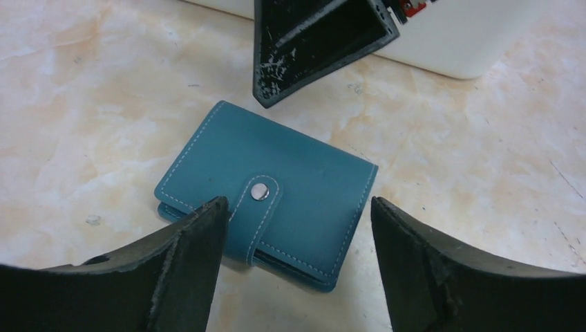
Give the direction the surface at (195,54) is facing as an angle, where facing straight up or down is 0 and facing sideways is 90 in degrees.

0 deg

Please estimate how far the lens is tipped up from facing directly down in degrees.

29 deg

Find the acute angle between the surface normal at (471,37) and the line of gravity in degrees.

89 deg

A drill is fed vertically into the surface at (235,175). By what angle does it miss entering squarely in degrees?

3 deg

